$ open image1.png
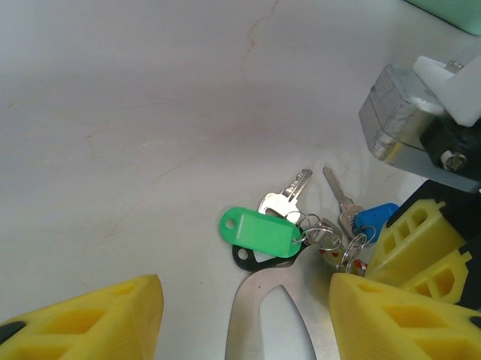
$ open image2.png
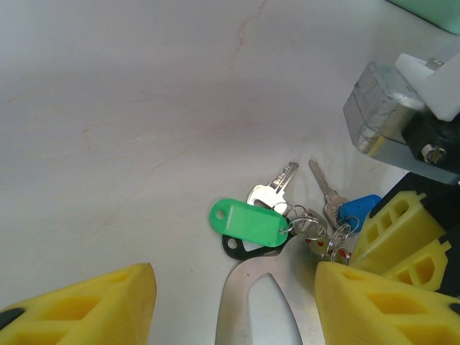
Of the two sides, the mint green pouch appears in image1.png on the right.
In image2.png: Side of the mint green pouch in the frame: right.
